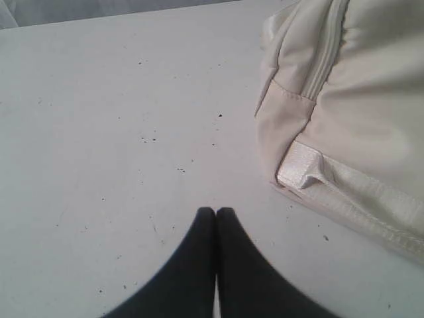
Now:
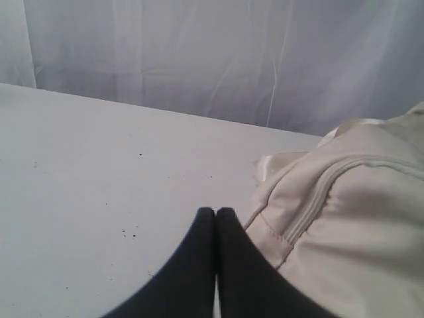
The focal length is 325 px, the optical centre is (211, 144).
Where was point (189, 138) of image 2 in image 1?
[188, 31]
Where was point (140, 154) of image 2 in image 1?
[141, 62]
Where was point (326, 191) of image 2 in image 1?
[339, 25]
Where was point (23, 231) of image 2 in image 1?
[49, 163]
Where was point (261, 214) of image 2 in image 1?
[274, 80]
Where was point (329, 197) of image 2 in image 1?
[345, 31]
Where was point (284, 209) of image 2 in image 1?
[297, 64]
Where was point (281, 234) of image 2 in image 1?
[300, 94]
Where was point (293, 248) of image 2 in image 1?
[316, 104]
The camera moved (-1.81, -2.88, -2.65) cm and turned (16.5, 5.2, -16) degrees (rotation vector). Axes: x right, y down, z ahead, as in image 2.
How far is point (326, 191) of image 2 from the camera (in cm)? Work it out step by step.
Same point in image 1: (339, 25)
Lens distortion: small
Corrected for the turn = (339, 25) rotated by (-16.5, -5.2, 16) degrees = (314, 157)
Shift in y = 157 − 191 = -34 px
Pixels from centre = 157 − 144 = 13 px
Depth = (focal length × move down − pixels from centre × move ahead) ÷ shift = (325 × (-2.88) − 13 × (-2.65)) ÷ (-34) = (-936 − (-34.45)) ÷ (-34) = -901.55 ÷ (-34) = 26.5 cm
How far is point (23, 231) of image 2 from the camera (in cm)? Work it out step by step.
Same point in image 1: (49, 163)
Lens distortion: small
Corrected for the turn = (49, 163) rotated by (-16.5, -5.2, 16) degrees = (-10, 208)
Shift in x = -10 − 23 = -33 px
Pixels from centre = -10 − 211 = -221 px
Depth = (focal length × move right − pixels from centre × move ahead) ÷ shift = (325 × (-1.81) − (-221) × (-2.65)) ÷ (-33) = (-588.25 − 585.65) ÷ (-33) = -1173.9 ÷ (-33) = 35.6 cm
